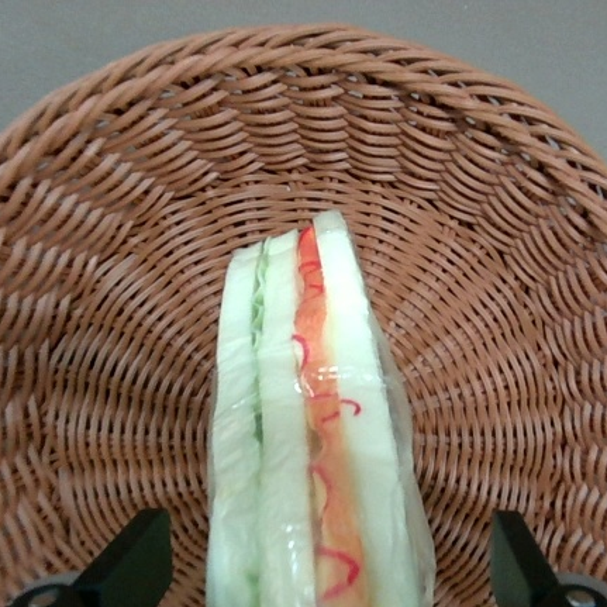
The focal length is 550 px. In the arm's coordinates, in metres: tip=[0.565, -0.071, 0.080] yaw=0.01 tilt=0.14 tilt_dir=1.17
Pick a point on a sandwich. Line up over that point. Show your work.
Sandwich: at (316, 451)
Spot straight below the gripper: (335, 520)
Gap right in the image ≈ -0.005 m
Gap up in the image ≈ 0.026 m
Image right, in the arm's axes = (cos(yaw), sin(yaw)) = (cos(0.01), sin(0.01)) = (1.000, 0.010)
Image up, in the arm's axes = (-sin(yaw), cos(yaw)) = (-0.010, 1.000)
Move = gap right × image right + gap up × image up = -0.005 × (1.000, 0.010) + 0.026 × (-0.010, 1.000) = (-0.005, 0.026) m
Target = tip + move = (0.565, -0.071) + (-0.005, 0.026) = (0.560, -0.045) m
Length of the move = √((-0.005)² + 0.026²) = 0.026 m
Lined up to begin with (within 0.02 m)? 0.026 ≥ 0.02, so no
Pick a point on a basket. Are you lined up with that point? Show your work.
Basket: at (555, 352)
Spot straight below the gripper: (335, 520)
Gap right in the image ≈ 0.091 m
Gap up in the image ≈ 0.046 m
Image right, in the arm's axes = (cos(yaw), sin(yaw)) = (cos(0.01), sin(0.01)) = (1.000, 0.010)
Image up, in the arm's axes = (-sin(yaw), cos(yaw)) = (-0.010, 1.000)
Move = gap right × image right + gap up × image up = 0.091 × (1.000, 0.010) + 0.046 × (-0.010, 1.000) = (0.091, 0.047) m
Target = tip + move = (0.565, -0.071) + (0.091, 0.047) = (0.656, -0.024) m
Length of the move = √(0.091² + 0.047²) = 0.102 m
Lined up (within 0.02 m)? 0.102 ≥ 0.02, so no
